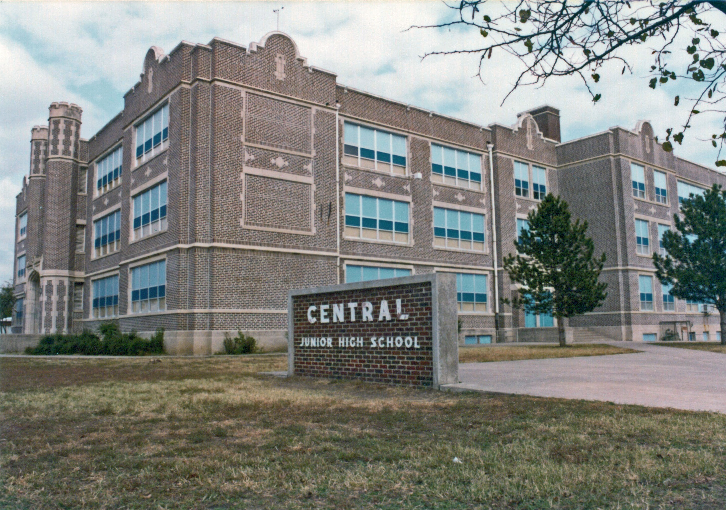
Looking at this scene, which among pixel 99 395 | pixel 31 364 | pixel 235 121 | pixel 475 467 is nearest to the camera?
pixel 475 467

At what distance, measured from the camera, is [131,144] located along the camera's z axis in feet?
103

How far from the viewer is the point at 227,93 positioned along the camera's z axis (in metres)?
26.4

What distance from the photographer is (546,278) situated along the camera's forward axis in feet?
91.6

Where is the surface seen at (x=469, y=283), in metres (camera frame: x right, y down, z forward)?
(6.12, 1.63, 35.44)

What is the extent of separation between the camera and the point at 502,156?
122 feet

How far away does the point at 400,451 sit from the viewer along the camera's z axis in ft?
17.2

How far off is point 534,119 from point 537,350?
2092cm

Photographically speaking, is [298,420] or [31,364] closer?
[298,420]

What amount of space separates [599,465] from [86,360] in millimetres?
20400

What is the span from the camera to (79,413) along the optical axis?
7.86 meters

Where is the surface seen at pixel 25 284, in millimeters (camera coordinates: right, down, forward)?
(-23397, 2014, 42781)

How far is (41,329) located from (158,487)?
36697 millimetres

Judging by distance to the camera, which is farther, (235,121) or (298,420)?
(235,121)

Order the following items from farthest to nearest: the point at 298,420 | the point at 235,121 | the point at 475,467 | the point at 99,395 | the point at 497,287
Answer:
the point at 497,287
the point at 235,121
the point at 99,395
the point at 298,420
the point at 475,467

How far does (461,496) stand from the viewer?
3.95 m

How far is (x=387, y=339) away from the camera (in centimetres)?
1094

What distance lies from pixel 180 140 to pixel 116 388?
1769 cm

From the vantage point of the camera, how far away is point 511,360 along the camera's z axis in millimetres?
18078

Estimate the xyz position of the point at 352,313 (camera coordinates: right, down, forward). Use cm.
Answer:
(-19, 111, 1159)

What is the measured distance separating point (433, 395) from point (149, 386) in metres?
5.25

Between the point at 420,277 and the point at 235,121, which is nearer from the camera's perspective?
the point at 420,277

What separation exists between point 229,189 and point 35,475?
22.1 m
